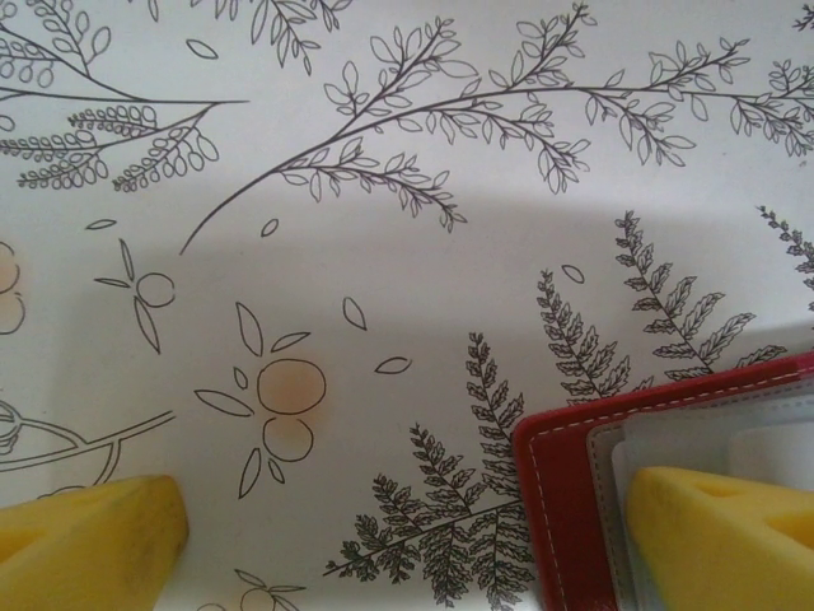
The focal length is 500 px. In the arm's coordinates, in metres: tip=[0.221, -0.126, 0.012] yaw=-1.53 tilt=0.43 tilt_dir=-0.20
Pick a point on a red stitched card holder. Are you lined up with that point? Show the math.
Red stitched card holder: pixel (555, 457)
Where the gripper would land: (419, 482)
Error right in the image ~ 0.026 m
Error up in the image ~ 0.004 m
Image right, in the arm's axes = (cos(yaw), sin(yaw)) = (cos(-1.53), sin(-1.53)) = (0.041, -0.999)
Image up, in the arm's axes = (-sin(yaw), cos(yaw)) = (0.999, 0.041)
Move = error right * image right + error up * image up = 0.026 * (0.041, -0.999) + 0.004 * (0.999, 0.041) = (0.005, -0.026) m
Goal = tip + move = (0.221, -0.126) + (0.005, -0.026) = (0.226, -0.152) m
Distance to move = sqrt(0.005**2 + (-0.026)**2) = 0.026 m
Lined up (within 0.02 m)? 0.026 >= 0.02, so no
